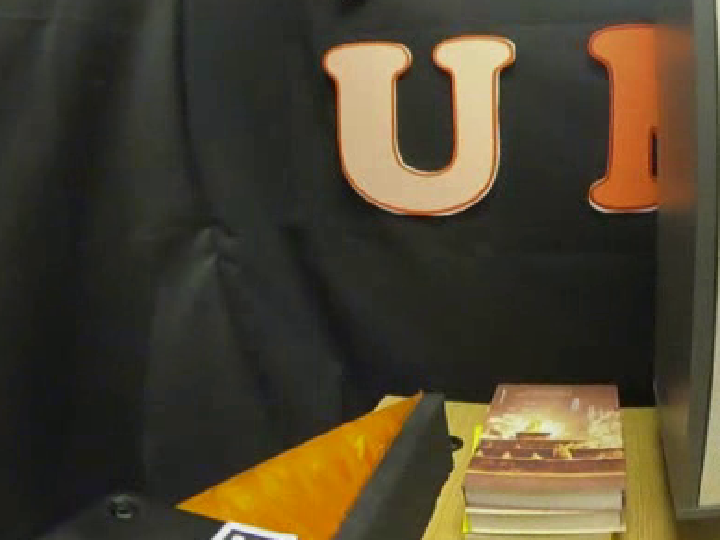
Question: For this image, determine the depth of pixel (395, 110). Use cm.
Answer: 98.5

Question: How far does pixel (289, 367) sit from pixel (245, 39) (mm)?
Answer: 711

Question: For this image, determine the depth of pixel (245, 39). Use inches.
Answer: 41.0

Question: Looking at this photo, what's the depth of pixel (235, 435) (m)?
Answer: 1.178

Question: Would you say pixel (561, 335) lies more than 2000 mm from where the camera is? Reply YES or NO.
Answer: NO

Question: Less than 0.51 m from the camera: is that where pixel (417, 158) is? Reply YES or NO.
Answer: NO

